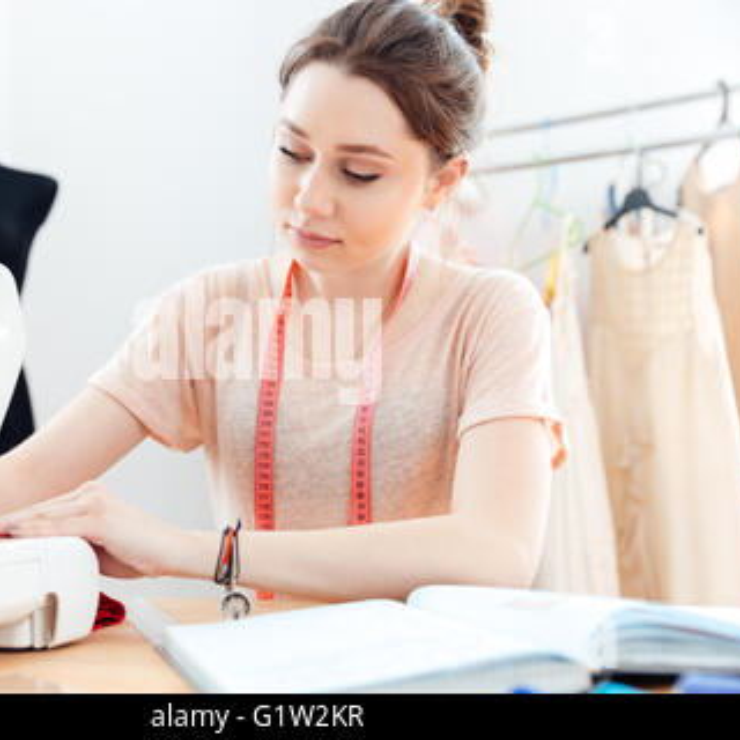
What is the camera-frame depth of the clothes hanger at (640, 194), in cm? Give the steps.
Edge pixels: (644, 148), (603, 229)
Physical span parallel to the image plane ≈ 21.8 cm
Span in the image = √((644 − 603)² + (229 − 148)²) = 91 px
Focal length ≈ 910 px
Depth = focal length × physical span / span in the image = 910 × 21.8 / 91 = 218.0 cm
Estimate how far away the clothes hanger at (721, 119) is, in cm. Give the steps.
Edge pixels: (721, 79), (700, 158)
Physical span parallel to the image plane ≈ 18.8 cm
Span in the image = √((721 − 700)² + (158 − 79)²) = 82 px
Depth = focal length × physical span / span in the image = 910 × 18.8 / 82 = 208.6 cm
